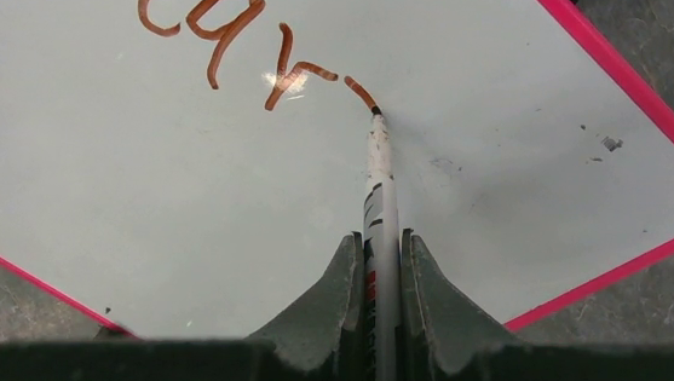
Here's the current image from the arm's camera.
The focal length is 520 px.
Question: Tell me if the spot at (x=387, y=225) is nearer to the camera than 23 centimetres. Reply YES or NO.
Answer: YES

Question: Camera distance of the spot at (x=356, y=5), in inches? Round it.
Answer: about 6 inches

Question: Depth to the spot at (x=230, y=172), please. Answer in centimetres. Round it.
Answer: about 22 centimetres

